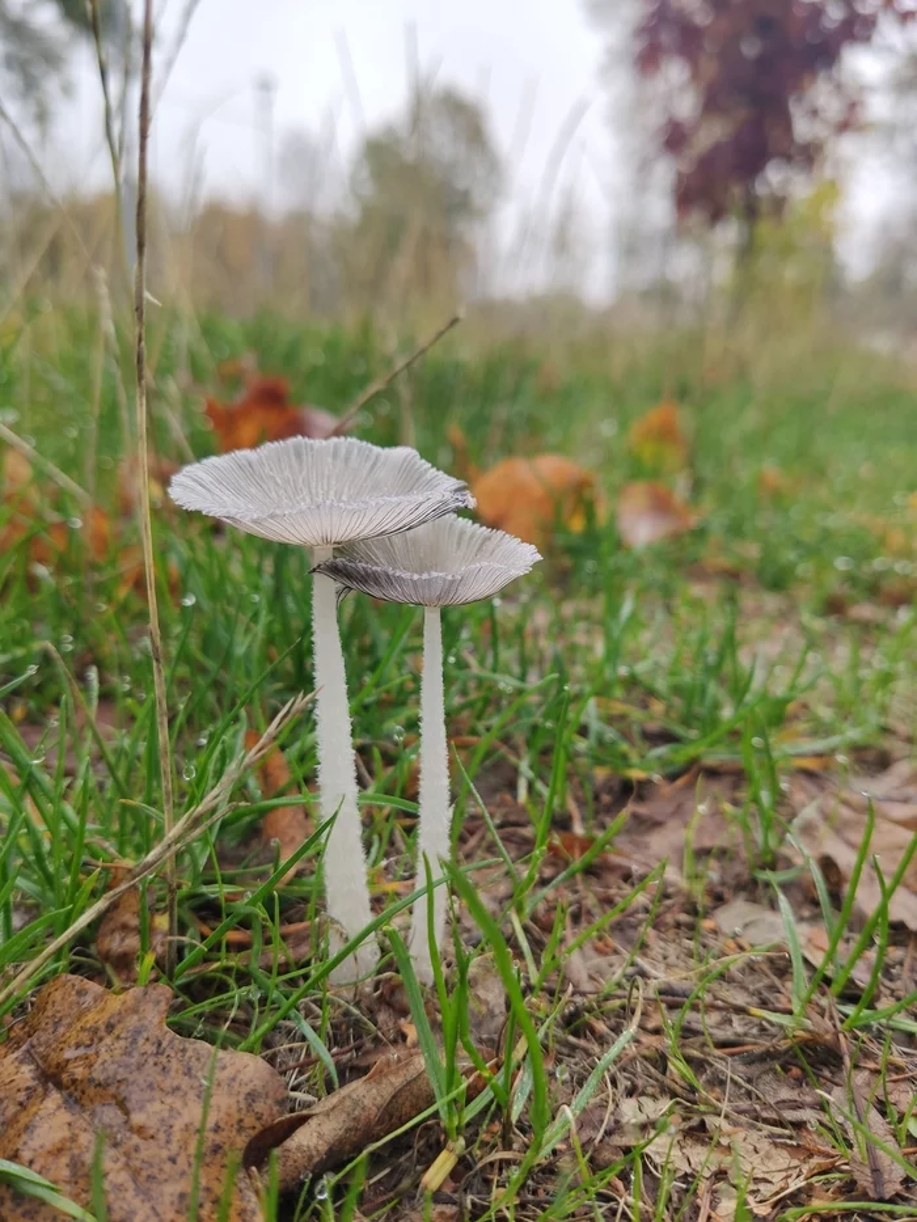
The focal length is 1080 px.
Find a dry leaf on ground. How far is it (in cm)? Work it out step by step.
Pixel: (347, 1119)
Edge pixels: (248, 1165), (426, 1073)
Span in the image = sqrt((426 - 248)**2 + (1165 - 1073)**2) = 200 px
Real span ~ 3.4 cm
Depth = focal length * real span / span in the image = 1080 * 3.4 / 200 = 18.4 cm
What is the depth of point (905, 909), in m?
0.254
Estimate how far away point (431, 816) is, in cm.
20.0
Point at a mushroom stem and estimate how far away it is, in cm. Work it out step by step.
Pixel: (339, 776)
Edge pixels: (316, 548), (355, 972)
Span in the image = sqrt((355 - 316)**2 + (972 - 548)**2) = 426 px
Real span ~ 7.8 cm
Depth = focal length * real span / span in the image = 1080 * 7.8 / 426 = 19.8 cm
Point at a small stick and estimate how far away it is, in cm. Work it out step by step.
Pixel: (392, 375)
Edge pixels: (329, 434), (463, 311)
Span in the image = sqrt((463 - 329)**2 + (434 - 311)**2) = 182 px
Real span ~ 4.4 cm
Depth = focal length * real span / span in the image = 1080 * 4.4 / 182 = 26.1 cm
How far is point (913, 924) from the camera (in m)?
0.250
